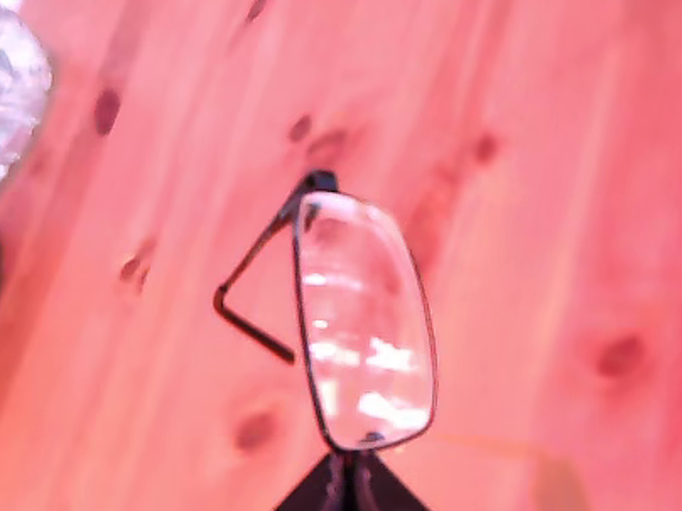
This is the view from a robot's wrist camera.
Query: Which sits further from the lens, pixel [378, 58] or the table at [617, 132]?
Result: Pixel [378, 58]
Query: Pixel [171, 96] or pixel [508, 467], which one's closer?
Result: Pixel [508, 467]
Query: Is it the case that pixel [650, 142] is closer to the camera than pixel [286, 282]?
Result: Yes
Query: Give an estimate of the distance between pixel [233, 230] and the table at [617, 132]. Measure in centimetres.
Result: ~19.0 cm
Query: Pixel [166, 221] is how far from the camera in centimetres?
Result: ~42.5 cm
